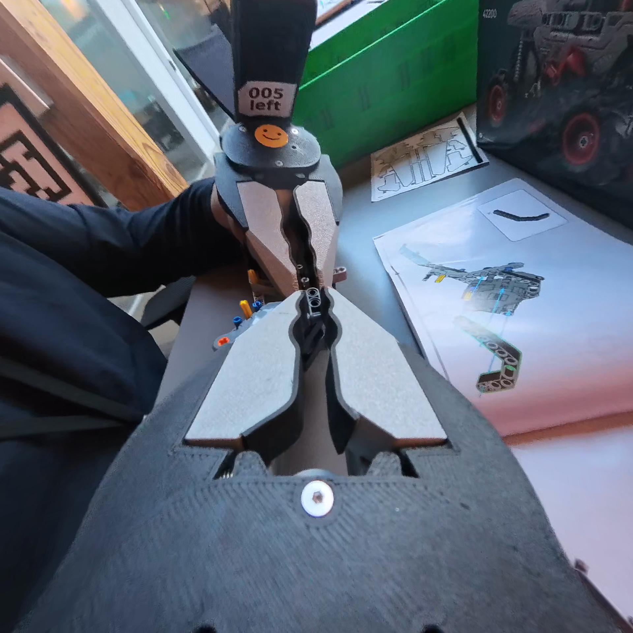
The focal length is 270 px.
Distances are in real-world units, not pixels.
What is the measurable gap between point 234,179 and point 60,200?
79.1cm

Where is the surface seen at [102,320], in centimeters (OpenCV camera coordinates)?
(-25.9, 0.5, 32.0)

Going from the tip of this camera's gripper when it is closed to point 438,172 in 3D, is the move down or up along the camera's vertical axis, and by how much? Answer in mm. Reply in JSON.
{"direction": "up", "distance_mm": 134}

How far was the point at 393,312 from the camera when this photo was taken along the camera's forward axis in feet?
0.65

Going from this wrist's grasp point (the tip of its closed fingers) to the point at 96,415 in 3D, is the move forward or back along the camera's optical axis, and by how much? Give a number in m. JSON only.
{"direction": "forward", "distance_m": 0.113}

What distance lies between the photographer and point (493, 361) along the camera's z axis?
0.406ft

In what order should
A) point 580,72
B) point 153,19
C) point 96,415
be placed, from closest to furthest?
point 580,72, point 96,415, point 153,19

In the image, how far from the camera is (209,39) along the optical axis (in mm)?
1145

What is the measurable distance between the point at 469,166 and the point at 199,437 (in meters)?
0.31

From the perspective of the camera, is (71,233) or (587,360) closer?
(587,360)

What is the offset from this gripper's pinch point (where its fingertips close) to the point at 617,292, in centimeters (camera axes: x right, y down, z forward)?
(14.2, 0.3, -2.8)

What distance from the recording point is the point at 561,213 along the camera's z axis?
0.18 m

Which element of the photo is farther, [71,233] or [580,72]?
[71,233]

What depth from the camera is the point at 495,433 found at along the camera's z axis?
0.216 ft

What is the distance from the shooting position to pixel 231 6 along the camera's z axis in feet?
0.47

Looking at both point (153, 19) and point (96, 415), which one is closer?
point (96, 415)

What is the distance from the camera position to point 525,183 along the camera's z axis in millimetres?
216

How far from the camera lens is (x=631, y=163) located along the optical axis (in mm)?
144

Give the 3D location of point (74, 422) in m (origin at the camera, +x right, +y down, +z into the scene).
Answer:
(-0.226, 0.099, 0.248)

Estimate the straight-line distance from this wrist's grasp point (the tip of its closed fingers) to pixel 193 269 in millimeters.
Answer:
263

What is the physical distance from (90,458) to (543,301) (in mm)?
379

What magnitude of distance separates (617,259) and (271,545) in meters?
0.21

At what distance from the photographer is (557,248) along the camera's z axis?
6.63 inches

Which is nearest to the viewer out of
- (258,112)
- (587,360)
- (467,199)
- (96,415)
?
(587,360)

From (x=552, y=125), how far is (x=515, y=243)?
0.08m

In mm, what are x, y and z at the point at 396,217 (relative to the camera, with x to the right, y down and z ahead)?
(78, -97, 260)

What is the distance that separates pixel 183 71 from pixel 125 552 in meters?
6.16
